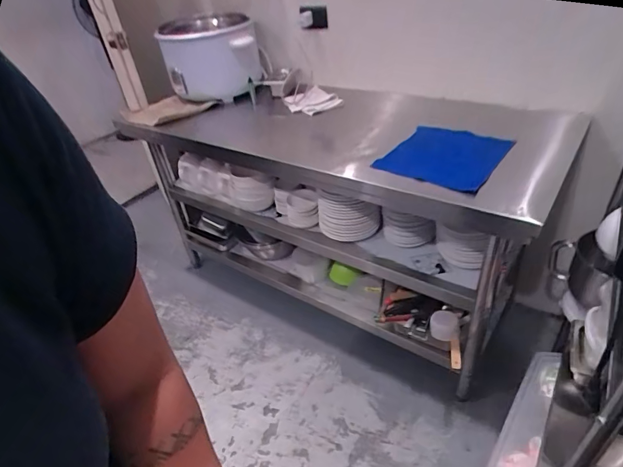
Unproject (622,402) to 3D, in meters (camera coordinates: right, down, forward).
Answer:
(0.317, 0.173, 0.403)

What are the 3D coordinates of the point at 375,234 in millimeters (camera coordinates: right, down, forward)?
(209, 4, 1305)

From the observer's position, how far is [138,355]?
0.999 ft

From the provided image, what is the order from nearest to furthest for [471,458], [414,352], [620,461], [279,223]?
[620,461], [471,458], [414,352], [279,223]

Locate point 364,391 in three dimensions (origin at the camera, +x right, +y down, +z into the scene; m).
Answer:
(0.184, 0.550, 1.364)

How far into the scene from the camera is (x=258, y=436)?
129.1 cm

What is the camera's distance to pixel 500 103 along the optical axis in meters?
1.205

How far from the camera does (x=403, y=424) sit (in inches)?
49.74

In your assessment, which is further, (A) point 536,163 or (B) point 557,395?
(A) point 536,163

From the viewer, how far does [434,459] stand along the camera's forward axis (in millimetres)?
1169

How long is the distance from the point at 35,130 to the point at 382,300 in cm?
120.7

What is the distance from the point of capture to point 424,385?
134.8 centimetres

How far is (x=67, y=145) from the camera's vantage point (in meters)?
0.236

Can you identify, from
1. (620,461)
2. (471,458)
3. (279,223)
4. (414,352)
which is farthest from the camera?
(279,223)

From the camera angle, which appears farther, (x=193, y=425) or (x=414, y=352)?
(x=414, y=352)

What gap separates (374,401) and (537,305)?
28.68 inches

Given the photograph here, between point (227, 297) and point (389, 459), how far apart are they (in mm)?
1001

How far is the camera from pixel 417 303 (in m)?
1.244

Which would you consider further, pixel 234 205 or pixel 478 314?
pixel 234 205

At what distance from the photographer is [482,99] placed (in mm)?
1216

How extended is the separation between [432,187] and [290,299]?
3.225 feet

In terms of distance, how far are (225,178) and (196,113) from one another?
1.024 feet

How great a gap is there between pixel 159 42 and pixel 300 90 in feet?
1.916
